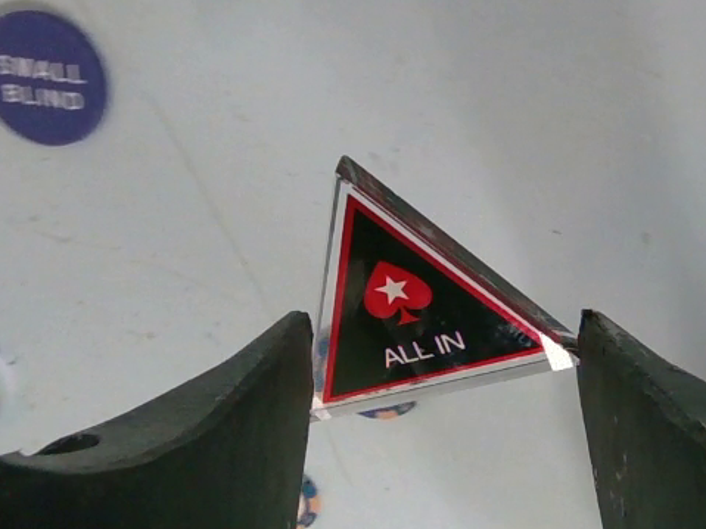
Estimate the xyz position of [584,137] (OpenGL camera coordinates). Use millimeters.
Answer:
(83, 46, -219)

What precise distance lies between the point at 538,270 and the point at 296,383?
143 mm

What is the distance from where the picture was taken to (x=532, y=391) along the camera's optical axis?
26.2 cm

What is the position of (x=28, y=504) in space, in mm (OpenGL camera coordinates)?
(-24, -18, -52)

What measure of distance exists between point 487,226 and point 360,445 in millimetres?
118

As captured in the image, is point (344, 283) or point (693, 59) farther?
point (693, 59)

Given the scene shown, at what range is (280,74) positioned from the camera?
23.1cm

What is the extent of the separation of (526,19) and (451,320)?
0.125 m

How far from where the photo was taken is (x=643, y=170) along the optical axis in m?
0.219

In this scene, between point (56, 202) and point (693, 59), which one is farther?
point (56, 202)

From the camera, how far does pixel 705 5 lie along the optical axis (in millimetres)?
194

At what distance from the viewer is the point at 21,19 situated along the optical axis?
24.1 cm

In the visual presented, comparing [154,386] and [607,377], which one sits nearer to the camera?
[607,377]

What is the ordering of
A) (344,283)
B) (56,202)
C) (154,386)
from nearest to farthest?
(344,283) < (56,202) < (154,386)

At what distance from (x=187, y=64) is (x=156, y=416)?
0.575 ft

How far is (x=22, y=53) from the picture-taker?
0.802 feet

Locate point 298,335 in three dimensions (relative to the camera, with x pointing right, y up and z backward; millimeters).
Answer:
(-10, -14, -129)

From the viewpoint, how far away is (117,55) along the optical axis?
240 millimetres

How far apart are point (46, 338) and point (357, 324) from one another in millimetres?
202

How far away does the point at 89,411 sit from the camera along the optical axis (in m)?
0.306

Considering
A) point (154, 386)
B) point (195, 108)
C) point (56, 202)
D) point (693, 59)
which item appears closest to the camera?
point (693, 59)

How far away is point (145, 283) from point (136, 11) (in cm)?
10.6

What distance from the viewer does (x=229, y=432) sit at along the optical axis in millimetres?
91
